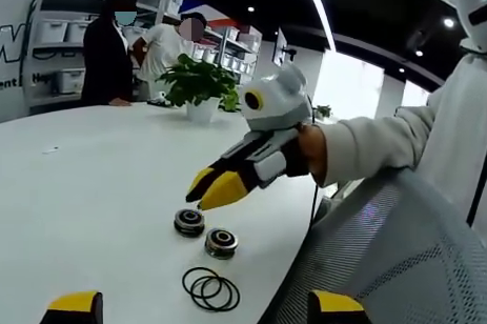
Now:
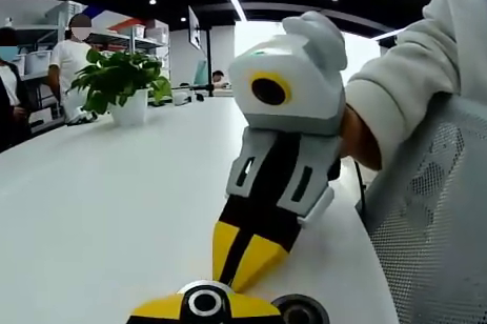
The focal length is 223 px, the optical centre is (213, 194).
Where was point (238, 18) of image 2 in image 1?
[328, 47]
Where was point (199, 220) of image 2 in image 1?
hidden
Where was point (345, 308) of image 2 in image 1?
[255, 254]
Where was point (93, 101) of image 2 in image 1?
[174, 94]
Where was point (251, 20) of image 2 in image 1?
[340, 52]
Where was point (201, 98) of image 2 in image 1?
hidden
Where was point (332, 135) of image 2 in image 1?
moved
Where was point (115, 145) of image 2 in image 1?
[181, 134]
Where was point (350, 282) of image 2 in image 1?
[268, 247]
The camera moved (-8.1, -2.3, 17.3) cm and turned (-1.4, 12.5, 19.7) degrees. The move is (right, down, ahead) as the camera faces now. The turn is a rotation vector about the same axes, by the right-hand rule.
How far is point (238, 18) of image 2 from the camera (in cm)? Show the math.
In image 1: (328, 47)
Lens distortion: too large to triangulate
Depth by eye ≈ 415.6 cm
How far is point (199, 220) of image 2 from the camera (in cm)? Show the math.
In image 1: hidden, so can't triangulate
Depth by eye ≈ 23.0 cm
